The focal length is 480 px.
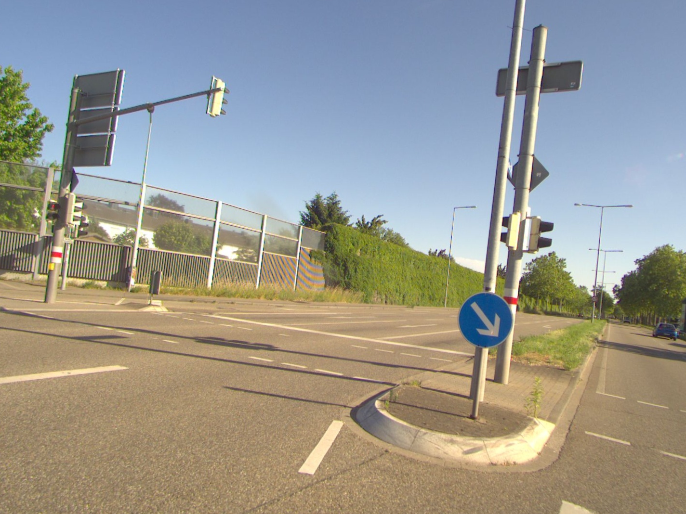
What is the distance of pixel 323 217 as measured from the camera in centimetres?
5175

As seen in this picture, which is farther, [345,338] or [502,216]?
[345,338]

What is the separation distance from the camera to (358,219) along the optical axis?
171ft

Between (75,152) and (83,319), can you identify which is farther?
(75,152)

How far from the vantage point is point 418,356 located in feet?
34.5

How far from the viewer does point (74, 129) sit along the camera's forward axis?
15016 mm

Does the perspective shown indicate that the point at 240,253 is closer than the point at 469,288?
Yes

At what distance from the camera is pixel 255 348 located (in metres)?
9.76

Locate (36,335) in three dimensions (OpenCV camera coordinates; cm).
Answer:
(-546, 137, 894)

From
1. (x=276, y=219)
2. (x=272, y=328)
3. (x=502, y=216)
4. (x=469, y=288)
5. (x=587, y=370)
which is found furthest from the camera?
(x=469, y=288)

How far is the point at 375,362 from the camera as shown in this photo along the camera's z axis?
9.17 m

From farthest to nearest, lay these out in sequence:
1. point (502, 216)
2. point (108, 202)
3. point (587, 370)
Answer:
point (108, 202), point (587, 370), point (502, 216)

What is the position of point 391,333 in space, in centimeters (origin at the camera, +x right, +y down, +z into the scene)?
(169, 254, 1616)

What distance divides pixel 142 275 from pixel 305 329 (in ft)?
44.4

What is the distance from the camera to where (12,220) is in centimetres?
2686

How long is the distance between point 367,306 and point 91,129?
23856 millimetres

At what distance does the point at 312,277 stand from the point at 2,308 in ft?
78.7

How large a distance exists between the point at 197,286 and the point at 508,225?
2182 cm

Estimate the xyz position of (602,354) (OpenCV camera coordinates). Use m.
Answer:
(9.70, 3.49, 16.89)

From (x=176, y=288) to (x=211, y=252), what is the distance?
3.01 metres

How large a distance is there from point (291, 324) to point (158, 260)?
12.1 meters

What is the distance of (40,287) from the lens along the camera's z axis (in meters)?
23.2

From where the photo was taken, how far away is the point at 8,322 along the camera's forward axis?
1055 cm
